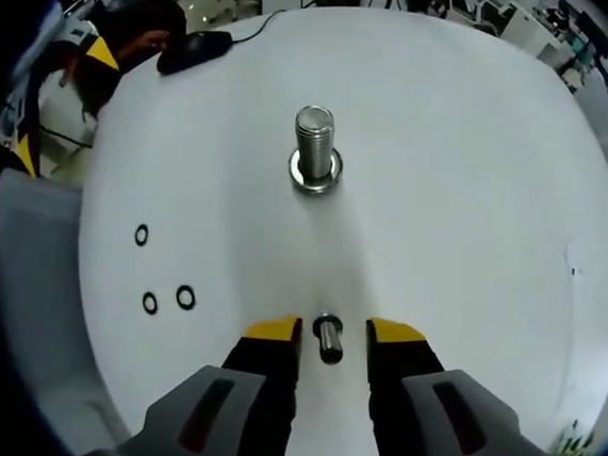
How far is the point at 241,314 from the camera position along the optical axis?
14.4cm

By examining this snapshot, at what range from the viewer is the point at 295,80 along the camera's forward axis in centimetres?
18.7

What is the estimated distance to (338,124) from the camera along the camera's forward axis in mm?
172

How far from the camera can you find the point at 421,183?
0.157 meters

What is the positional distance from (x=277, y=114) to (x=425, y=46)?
23.8 centimetres

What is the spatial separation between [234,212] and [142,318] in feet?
0.415

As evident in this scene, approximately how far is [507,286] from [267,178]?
22.3 cm

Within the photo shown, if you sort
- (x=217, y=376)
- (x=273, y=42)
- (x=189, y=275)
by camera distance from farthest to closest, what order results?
(x=273, y=42) > (x=189, y=275) > (x=217, y=376)

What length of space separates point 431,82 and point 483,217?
158 mm

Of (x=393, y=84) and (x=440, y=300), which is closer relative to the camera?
(x=440, y=300)

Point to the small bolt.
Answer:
[327, 337]

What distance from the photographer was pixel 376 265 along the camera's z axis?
14.6 centimetres

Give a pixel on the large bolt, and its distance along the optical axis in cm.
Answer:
[316, 148], 11.0 cm

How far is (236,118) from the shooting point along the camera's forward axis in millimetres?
179

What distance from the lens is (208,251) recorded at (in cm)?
15.5

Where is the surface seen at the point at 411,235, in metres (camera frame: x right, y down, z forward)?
(0.076, 0.006, 0.149)

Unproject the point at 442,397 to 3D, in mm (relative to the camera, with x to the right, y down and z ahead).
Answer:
(37, 49, 41)

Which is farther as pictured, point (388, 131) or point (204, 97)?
point (204, 97)

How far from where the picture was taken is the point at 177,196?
0.546 ft
